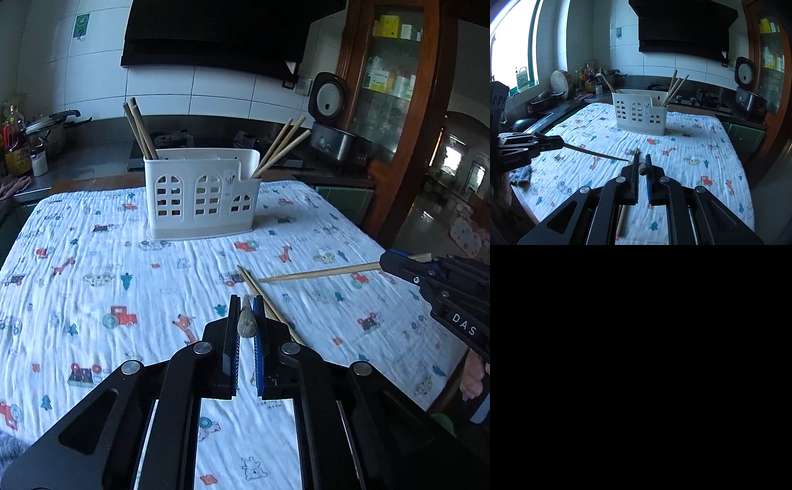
the pan @ (545, 98) depth from viewpoint: 71.7 centimeters.
less depth (the spot at pixel (698, 55) vs the white utensil holder @ (639, 112)): The white utensil holder @ (639, 112).
camera-to-spot at pixel (566, 41) distance: 72.3 centimeters.
